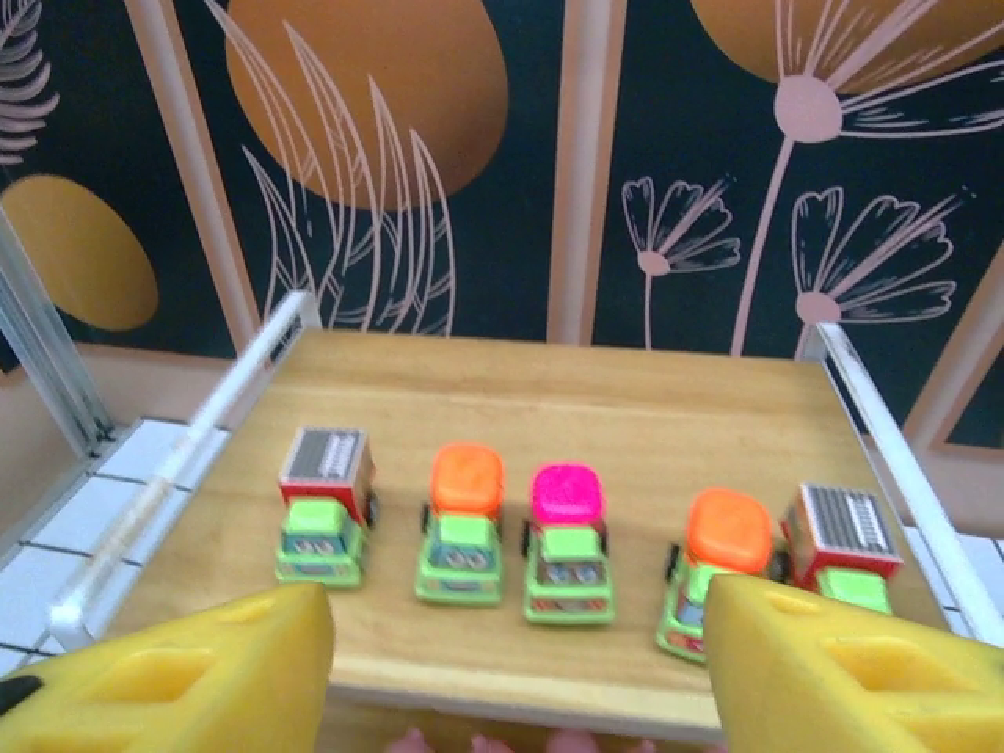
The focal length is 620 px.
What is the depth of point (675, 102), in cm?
46.2
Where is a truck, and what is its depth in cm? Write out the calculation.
Location: (570, 576)
Edges: (562, 463), (570, 624)
Size in pixels = sqrt((570 - 562)^2 + (624 - 463)^2) = 161 px
Physical size ≈ 5.6 cm
Distance = focal length * physical size / size in pixels = 620 * 5.6 / 161 = 21.6 cm
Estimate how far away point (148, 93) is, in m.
0.53
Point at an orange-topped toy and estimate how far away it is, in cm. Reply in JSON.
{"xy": [730, 540], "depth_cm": 19.9}
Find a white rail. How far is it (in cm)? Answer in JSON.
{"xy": [294, 314], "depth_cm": 33.1}
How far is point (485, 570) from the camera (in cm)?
21.3
